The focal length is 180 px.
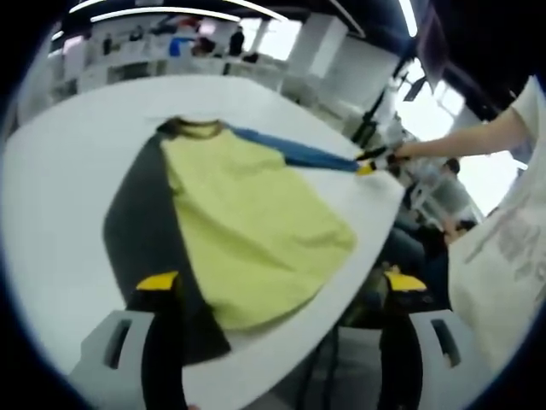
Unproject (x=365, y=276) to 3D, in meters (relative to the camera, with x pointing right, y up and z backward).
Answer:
(0.142, -0.128, -0.260)

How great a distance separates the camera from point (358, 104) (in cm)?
408.7

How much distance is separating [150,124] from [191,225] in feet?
1.10

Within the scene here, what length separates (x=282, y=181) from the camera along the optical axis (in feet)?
1.12

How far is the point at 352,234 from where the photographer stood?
31.0 centimetres

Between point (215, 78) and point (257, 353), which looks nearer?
point (257, 353)

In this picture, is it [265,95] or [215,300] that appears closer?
[215,300]

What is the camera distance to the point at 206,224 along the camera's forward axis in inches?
8.50

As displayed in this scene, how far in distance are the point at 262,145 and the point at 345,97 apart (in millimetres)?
5037

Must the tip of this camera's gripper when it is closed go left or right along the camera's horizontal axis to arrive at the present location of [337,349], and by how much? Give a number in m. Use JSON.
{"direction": "right", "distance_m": 0.074}

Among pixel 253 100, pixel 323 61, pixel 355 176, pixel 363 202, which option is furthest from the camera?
pixel 323 61

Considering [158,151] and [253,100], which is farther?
[253,100]

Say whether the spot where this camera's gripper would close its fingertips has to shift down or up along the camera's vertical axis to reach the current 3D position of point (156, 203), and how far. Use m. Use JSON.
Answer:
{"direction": "up", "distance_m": 0.045}

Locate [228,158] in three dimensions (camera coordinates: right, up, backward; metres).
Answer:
(-0.099, 0.078, -0.331)

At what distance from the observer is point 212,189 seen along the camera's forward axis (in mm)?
258

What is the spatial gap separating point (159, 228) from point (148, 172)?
10.9 centimetres

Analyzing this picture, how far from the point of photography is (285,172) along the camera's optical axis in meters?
0.36

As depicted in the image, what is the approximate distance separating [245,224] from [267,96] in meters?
0.80

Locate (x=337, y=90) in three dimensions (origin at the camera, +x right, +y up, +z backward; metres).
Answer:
(1.614, 3.066, -4.298)

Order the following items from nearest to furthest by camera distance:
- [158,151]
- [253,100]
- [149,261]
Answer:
[149,261]
[158,151]
[253,100]

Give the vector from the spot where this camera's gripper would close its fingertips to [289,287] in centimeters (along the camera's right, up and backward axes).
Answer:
(1.4, -5.4, -7.4)

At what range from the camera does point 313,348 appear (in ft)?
0.52

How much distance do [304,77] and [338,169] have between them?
11.215 ft

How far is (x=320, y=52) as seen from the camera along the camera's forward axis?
308.7 cm

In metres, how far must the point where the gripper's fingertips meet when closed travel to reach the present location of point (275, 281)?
0.09

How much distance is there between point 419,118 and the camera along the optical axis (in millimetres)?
2952

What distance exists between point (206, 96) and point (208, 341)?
2.346 ft
